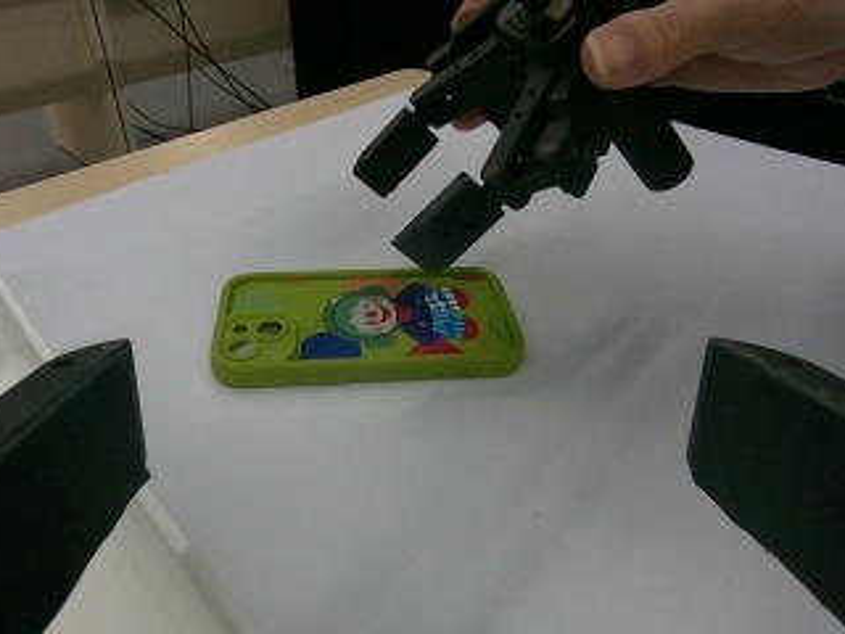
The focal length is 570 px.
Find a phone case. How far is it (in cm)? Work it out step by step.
Location: (318, 326)
Edges: (214, 331), (514, 322)
Size in the image = sqrt((514 - 214)**2 + (331 - 322)**2) = 300 px
Actual size ~ 15.0 cm
Depth = focal length * actual size / size in the image = 570 * 15.0 / 300 = 28.5 cm
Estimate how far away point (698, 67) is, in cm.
23.1
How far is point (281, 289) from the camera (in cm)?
31.1
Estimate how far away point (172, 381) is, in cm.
27.1
